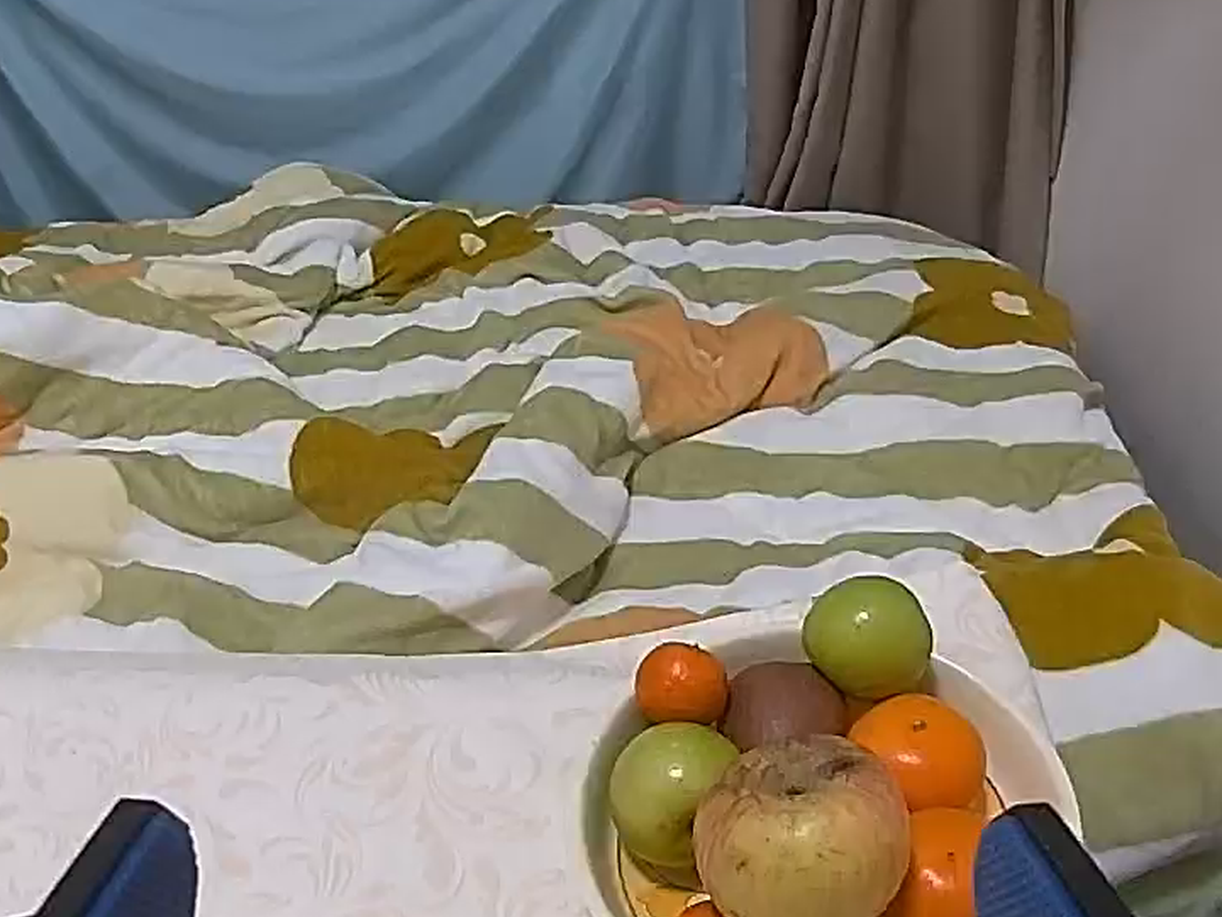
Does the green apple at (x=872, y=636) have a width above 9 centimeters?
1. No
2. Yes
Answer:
1
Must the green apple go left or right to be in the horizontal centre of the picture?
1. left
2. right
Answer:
1
